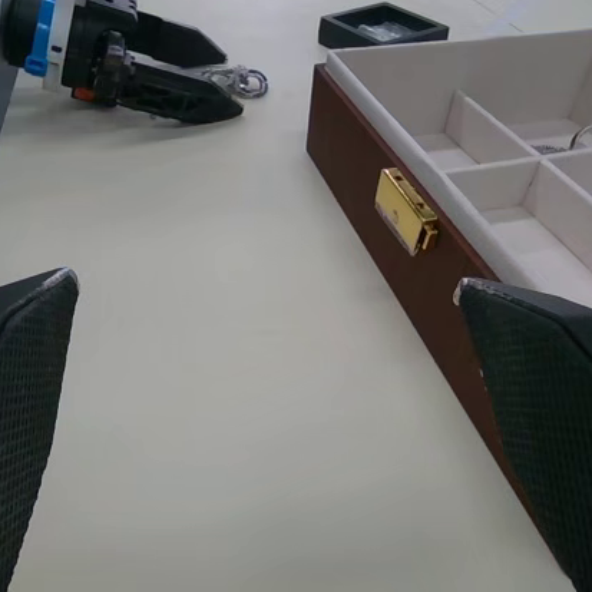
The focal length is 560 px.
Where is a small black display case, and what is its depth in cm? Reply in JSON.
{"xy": [402, 26], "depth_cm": 43.3}
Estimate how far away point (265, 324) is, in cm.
21.9
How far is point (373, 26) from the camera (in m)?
0.431
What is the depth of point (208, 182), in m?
0.293
